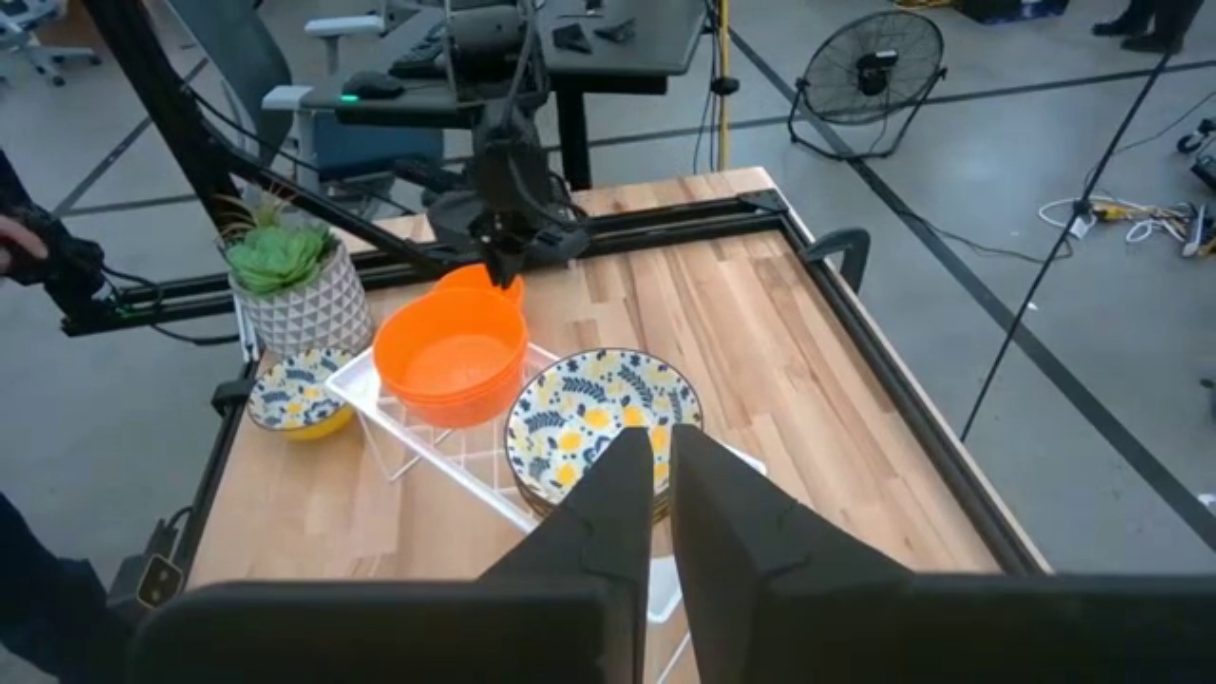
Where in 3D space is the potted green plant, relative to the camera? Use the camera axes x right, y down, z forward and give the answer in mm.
[-338, -76, 673]

